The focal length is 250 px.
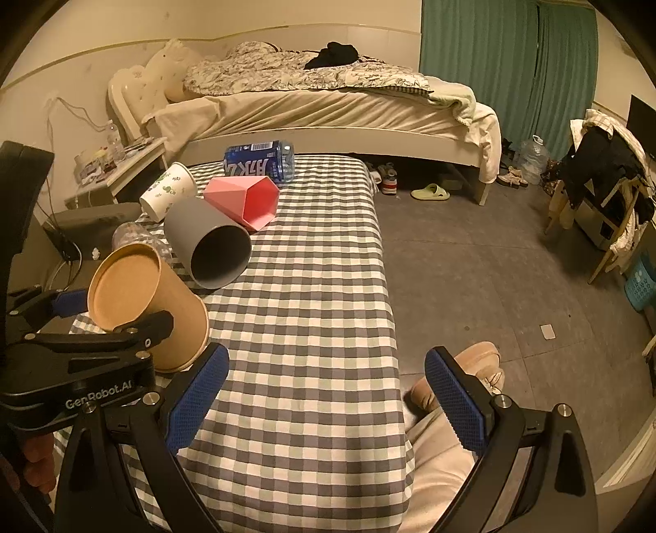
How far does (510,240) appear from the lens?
1116mm

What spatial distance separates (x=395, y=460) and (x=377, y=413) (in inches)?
1.60

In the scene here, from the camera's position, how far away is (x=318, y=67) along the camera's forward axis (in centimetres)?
122.3

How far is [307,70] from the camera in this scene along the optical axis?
1033 mm

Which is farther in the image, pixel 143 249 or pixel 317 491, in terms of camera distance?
pixel 143 249

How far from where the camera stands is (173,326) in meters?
0.147

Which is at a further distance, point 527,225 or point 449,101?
point 527,225

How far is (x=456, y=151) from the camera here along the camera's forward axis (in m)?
1.080

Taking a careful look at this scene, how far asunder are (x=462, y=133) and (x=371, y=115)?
484mm

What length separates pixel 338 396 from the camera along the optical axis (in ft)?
0.582

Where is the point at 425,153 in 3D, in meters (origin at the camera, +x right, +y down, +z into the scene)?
(0.501, -0.624, 1.113)

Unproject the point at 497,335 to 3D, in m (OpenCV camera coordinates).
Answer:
(0.615, 0.219, 0.750)

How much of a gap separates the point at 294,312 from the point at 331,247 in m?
0.094

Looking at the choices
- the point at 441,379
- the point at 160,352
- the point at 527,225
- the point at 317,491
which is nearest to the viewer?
the point at 441,379

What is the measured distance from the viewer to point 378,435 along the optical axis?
0.155 m

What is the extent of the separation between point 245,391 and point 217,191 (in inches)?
9.61

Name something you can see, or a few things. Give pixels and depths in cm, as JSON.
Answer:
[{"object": "patterned quilt", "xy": [321, 78], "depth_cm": 94.0}, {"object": "cup", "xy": [148, 303], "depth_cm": 13.4}, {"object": "grey floor", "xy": [492, 266], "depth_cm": 98.3}]

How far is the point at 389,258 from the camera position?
1.012 metres
